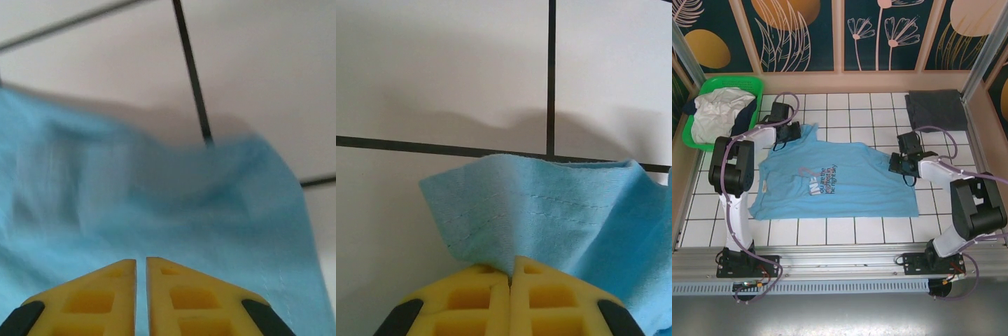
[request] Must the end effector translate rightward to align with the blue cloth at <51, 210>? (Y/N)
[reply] N
